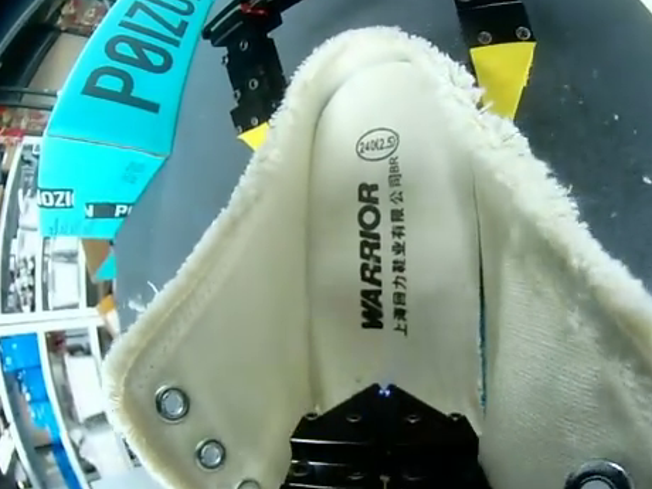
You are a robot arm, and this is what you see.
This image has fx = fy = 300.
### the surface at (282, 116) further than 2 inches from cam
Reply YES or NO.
YES

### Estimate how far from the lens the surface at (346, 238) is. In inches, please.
Depth: 4.1 inches.

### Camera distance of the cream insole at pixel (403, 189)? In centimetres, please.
About 9.3 centimetres from the camera.

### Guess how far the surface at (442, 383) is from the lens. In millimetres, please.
The camera is 83 millimetres from the surface at (442, 383).

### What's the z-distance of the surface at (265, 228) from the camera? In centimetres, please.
Around 9.5 centimetres.

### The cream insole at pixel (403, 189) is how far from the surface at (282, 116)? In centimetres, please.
I get 4.9 centimetres.

